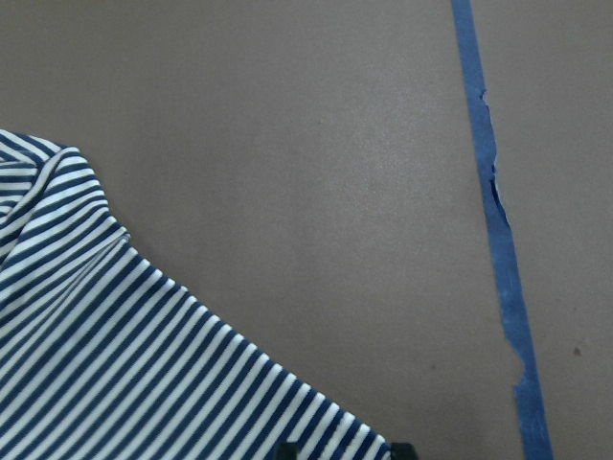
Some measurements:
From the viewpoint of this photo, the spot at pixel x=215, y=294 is 180 millimetres away.
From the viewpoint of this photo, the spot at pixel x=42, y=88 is 221 millimetres away.
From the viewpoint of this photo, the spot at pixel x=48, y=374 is 163 millimetres away.
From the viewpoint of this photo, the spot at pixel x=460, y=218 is 191 millimetres away.
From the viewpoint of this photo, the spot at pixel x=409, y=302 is 178 millimetres away.
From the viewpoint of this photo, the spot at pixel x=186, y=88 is 220 millimetres away.
